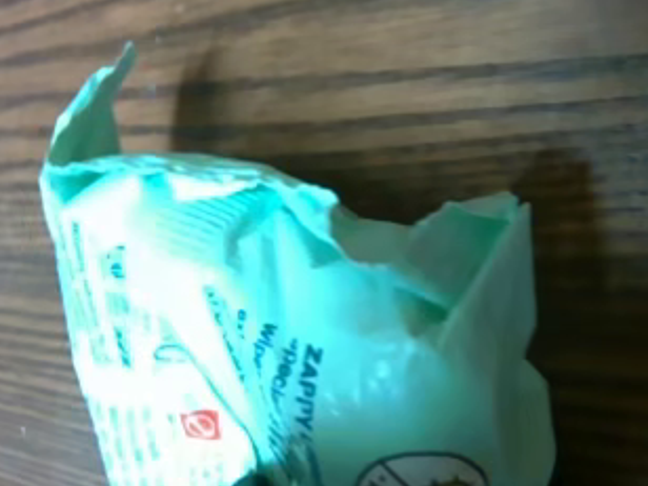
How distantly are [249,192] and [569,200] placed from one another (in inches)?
1.45

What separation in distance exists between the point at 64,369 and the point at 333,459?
3.89 inches

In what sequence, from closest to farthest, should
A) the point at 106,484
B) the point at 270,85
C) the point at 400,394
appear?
the point at 400,394
the point at 270,85
the point at 106,484

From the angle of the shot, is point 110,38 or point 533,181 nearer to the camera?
point 533,181

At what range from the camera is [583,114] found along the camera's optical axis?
73 millimetres

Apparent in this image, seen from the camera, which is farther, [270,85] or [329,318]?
[270,85]

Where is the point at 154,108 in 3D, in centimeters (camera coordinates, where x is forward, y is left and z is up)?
(11.2, 2.6, 2.1)

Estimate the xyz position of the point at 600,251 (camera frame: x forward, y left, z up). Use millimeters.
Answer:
(77, -33, -1)

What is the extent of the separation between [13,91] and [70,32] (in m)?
0.022

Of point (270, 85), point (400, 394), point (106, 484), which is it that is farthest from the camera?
point (106, 484)

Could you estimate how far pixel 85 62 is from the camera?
4.66 inches

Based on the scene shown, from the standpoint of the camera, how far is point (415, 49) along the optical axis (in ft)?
0.272

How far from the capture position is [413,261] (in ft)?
0.228

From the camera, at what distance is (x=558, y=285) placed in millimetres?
81

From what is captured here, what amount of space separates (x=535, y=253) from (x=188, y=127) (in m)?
0.057

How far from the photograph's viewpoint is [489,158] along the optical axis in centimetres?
8.1

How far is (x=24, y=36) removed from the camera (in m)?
0.126

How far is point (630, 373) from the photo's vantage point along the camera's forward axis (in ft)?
0.259

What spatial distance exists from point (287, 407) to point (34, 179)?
8.4 cm

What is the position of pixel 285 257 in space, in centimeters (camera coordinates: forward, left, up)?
(7.5, 0.4, -0.2)

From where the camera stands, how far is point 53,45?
121mm

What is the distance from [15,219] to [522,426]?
0.113 m

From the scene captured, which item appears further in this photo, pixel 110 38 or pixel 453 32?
pixel 110 38
